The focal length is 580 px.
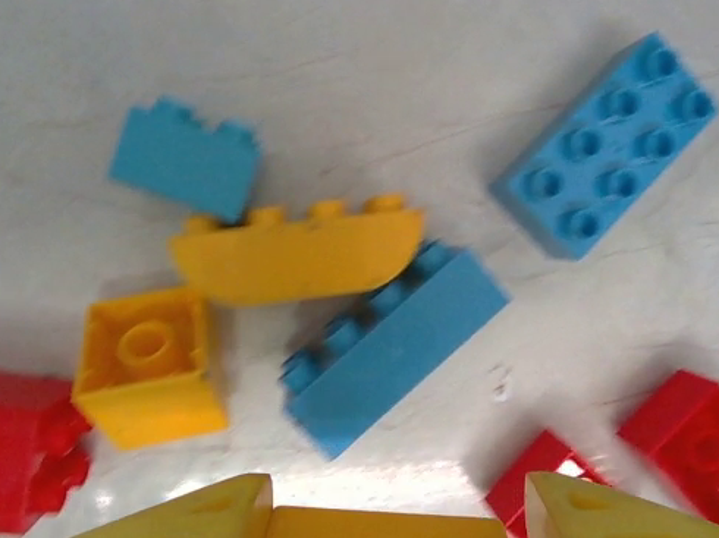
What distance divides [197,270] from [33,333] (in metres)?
0.064

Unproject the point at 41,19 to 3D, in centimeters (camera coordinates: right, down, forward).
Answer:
(-8.7, -6.9, 16.5)

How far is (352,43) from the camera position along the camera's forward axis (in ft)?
0.569

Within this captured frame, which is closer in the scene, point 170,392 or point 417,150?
point 170,392

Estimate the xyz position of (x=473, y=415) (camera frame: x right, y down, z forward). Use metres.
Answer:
(0.037, 0.048, 0.183)

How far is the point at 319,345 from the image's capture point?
0.171 m

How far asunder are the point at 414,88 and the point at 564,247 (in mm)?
65

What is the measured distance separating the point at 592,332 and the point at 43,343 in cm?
16.9

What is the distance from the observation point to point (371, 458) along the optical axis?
18.1 centimetres

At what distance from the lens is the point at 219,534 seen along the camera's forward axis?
69mm

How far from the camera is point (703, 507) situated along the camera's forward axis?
169 millimetres

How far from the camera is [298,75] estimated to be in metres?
0.172

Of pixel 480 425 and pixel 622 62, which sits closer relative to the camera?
pixel 622 62

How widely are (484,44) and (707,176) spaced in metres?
0.087

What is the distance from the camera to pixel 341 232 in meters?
0.145

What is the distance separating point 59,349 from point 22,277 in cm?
2.3

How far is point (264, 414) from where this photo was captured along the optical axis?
17.7 centimetres

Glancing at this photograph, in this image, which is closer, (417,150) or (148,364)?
(148,364)

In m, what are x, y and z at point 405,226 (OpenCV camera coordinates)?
(0.012, -0.011, 0.146)

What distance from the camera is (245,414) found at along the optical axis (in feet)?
0.579

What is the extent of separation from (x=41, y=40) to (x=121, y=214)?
0.170 feet
